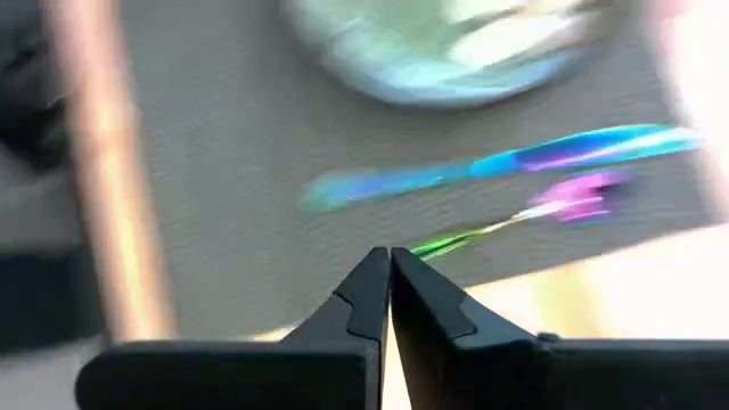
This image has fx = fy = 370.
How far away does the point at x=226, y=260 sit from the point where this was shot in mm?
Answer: 240mm
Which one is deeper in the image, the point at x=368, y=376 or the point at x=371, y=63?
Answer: The point at x=371, y=63
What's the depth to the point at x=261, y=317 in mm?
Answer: 235mm
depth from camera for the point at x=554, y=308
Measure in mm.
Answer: 231mm
